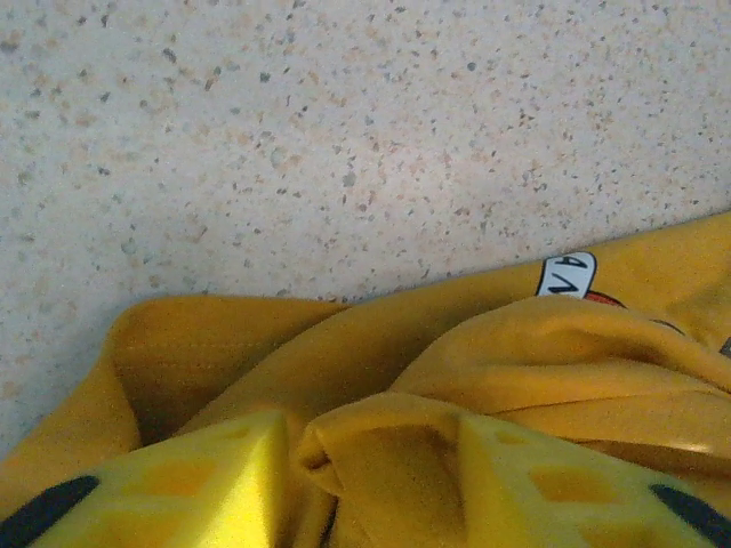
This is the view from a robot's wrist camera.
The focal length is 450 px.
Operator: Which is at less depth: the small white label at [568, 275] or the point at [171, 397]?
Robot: the point at [171, 397]
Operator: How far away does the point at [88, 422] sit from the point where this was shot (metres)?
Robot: 0.098 meters
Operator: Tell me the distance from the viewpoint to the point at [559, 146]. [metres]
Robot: 0.175 meters
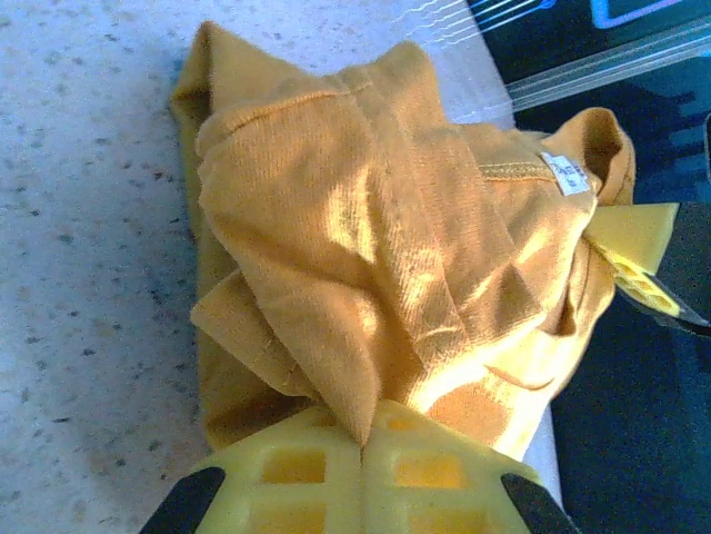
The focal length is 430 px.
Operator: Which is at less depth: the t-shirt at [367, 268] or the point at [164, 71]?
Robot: the t-shirt at [367, 268]
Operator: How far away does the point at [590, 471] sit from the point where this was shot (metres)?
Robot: 0.633 meters
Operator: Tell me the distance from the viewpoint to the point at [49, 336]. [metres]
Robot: 0.093 meters
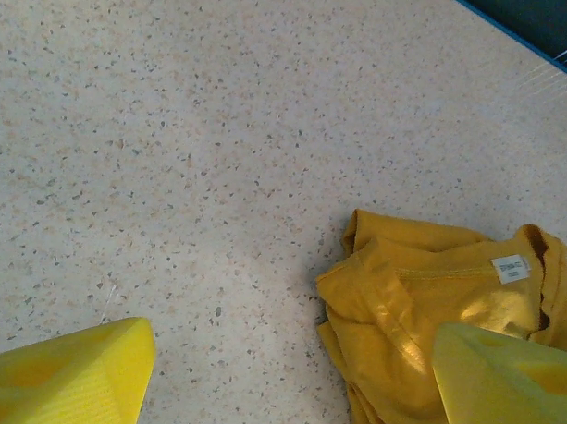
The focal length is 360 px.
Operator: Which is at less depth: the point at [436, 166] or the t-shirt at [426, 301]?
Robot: the t-shirt at [426, 301]
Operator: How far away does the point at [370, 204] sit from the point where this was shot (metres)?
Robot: 0.280 meters
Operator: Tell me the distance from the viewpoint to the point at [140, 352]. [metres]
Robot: 0.087 meters
